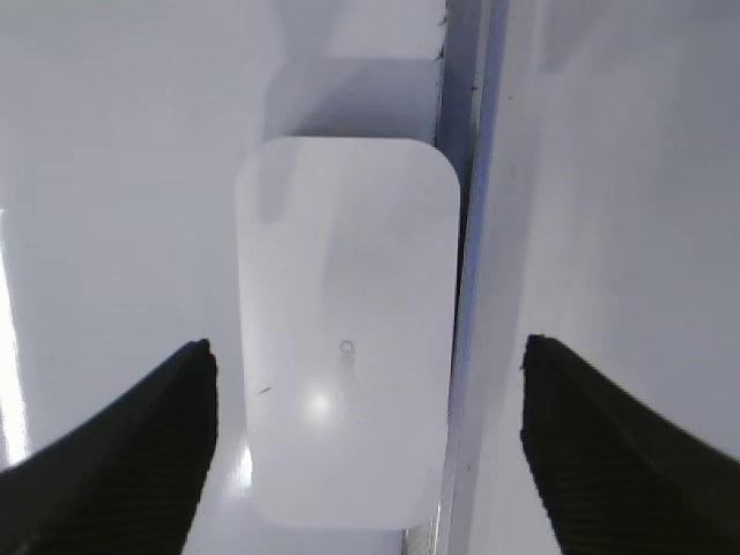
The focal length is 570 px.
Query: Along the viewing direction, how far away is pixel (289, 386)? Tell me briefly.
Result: From the lens, pixel (289, 386) is about 0.175 m away.
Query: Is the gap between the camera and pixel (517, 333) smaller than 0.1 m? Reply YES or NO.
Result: NO
